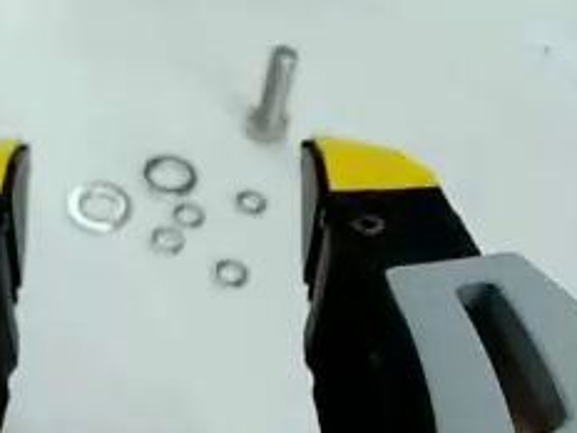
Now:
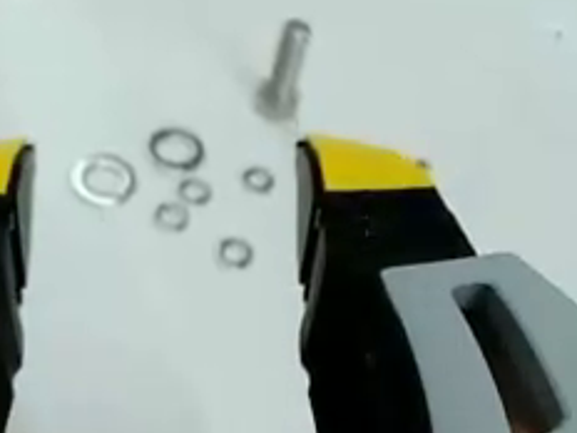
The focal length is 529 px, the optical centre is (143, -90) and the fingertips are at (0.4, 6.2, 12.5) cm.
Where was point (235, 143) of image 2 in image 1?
[227, 167]
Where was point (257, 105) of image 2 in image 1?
[248, 130]
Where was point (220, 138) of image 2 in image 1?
[212, 163]
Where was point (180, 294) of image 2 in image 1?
[177, 313]
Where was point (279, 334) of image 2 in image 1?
[278, 345]
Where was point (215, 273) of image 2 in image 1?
[211, 293]
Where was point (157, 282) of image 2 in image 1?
[154, 302]
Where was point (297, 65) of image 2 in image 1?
[285, 90]
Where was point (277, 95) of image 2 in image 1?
[267, 120]
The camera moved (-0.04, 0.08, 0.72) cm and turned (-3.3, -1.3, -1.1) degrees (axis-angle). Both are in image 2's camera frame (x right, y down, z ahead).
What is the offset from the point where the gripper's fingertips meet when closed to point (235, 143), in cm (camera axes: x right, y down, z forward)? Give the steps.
Match in image 1: (227, 167)
Lens distortion: too large to triangulate
Depth by eye ~ 29.8 cm
Right of the camera ~ 5.6 cm
Down from the camera ~ 14.2 cm
From the fingertips = (right, down, depth) - fingertips = (5.6, 14.2, 29.8) - (0.4, 6.2, 12.5) = (5.2, 8.0, 17.3) cm
Between the fingers? no
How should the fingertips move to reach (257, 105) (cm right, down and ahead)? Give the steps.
Match in image 1: (248, 130)
Lens distortion: too large to triangulate
Depth by eye ~ 33.2 cm
Right of the camera ~ 7.6 cm
Down from the camera ~ 13.1 cm
From the fingertips = (right, down, depth) - fingertips = (7.6, 13.1, 33.2) - (0.4, 6.2, 12.5) = (7.2, 6.9, 20.7) cm
Between the fingers? no
